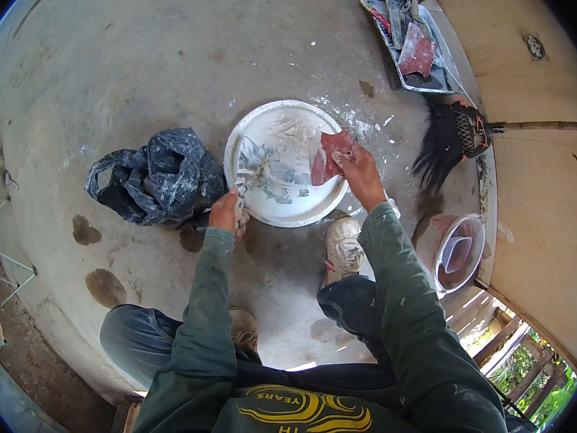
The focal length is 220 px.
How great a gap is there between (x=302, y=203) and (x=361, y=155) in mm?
200

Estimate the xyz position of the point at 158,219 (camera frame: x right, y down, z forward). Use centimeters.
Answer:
(-26.0, 0.5, 39.2)

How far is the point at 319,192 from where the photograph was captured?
532 millimetres

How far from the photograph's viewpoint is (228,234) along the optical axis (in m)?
0.375

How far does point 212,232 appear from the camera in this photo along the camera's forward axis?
0.374 m

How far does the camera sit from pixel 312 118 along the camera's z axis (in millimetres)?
492

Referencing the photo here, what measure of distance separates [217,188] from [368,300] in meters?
0.403

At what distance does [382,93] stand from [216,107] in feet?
1.418

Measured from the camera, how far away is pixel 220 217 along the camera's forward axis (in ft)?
1.223

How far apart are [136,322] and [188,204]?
0.821 ft

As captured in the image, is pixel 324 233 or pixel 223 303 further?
pixel 324 233

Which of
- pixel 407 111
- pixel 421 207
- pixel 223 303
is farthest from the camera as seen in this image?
pixel 421 207

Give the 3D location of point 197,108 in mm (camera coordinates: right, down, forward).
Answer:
(-212, -258, 452)

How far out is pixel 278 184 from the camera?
0.522m

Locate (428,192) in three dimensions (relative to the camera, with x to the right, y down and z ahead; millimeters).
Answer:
(434, -74, 590)

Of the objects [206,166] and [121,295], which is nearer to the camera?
[206,166]

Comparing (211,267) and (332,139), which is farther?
(332,139)

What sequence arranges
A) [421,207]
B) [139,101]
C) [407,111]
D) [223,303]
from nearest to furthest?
[223,303] < [139,101] < [407,111] < [421,207]

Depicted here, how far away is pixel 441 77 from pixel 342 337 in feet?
3.105

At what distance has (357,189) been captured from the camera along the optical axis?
1.224ft

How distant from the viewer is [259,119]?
0.477 metres

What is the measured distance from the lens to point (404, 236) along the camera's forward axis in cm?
33.0

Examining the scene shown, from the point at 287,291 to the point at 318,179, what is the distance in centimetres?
32.1
